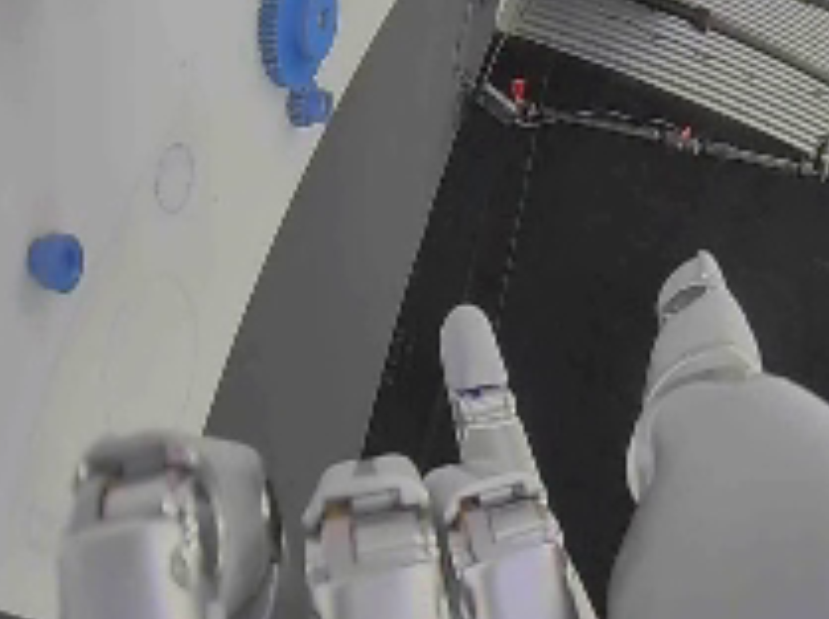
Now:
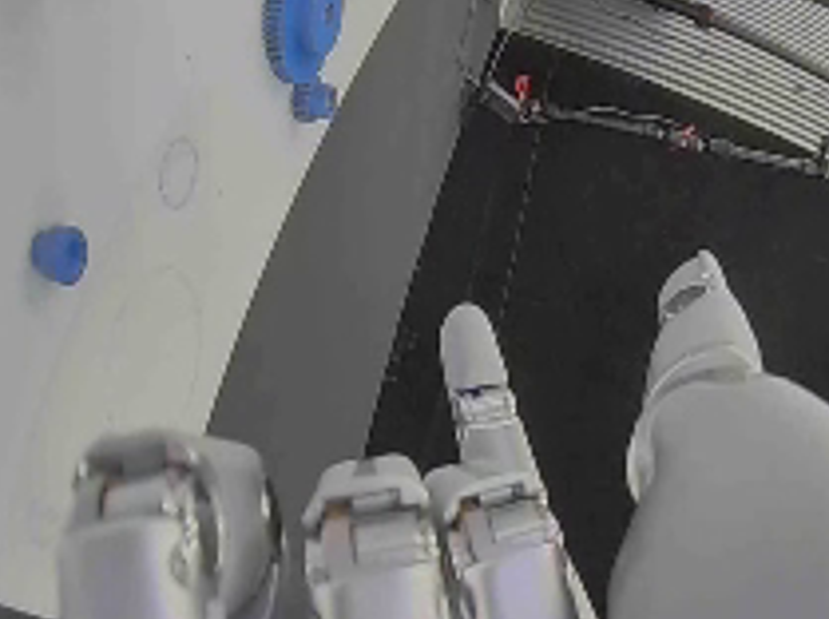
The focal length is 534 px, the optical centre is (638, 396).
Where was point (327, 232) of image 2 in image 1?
[323, 235]
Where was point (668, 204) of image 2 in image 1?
[666, 205]
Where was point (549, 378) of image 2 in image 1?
[548, 379]
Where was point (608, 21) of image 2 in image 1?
[605, 23]
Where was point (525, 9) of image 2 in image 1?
[521, 12]
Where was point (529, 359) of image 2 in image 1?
[528, 359]
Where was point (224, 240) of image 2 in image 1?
[220, 244]
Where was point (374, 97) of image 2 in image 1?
[371, 101]
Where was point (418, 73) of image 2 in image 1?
[414, 76]
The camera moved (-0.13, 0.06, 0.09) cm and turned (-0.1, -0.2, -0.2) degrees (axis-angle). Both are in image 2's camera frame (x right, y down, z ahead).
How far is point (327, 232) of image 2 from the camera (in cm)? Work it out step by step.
Match in image 1: (323, 235)
Lens distortion: too large to triangulate
Depth by eye ≈ 34.1 cm
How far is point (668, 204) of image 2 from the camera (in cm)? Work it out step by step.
Match in image 1: (666, 205)
Lens distortion: too large to triangulate
Depth by eye ≈ 97.5 cm
